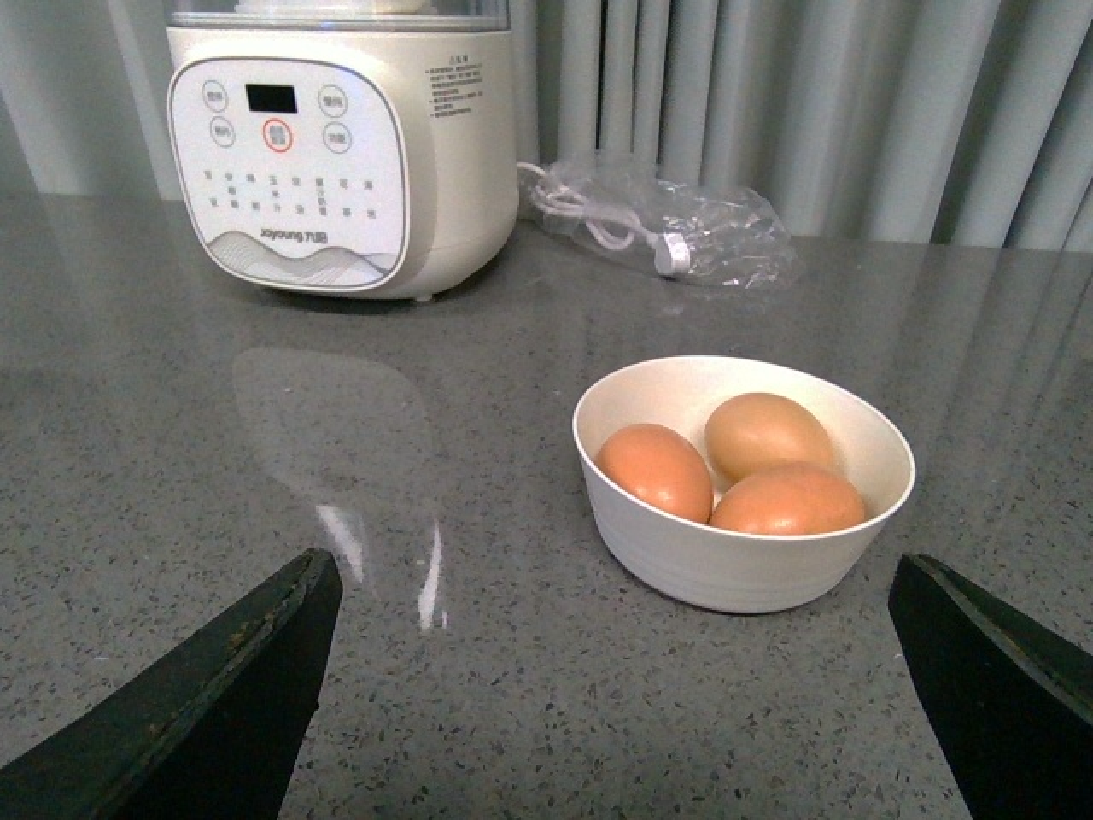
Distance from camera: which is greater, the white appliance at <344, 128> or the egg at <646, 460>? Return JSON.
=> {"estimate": "white appliance"}
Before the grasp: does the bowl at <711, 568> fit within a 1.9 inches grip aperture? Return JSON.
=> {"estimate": false}
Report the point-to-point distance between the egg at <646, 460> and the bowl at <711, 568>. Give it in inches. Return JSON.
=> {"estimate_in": 1.8}
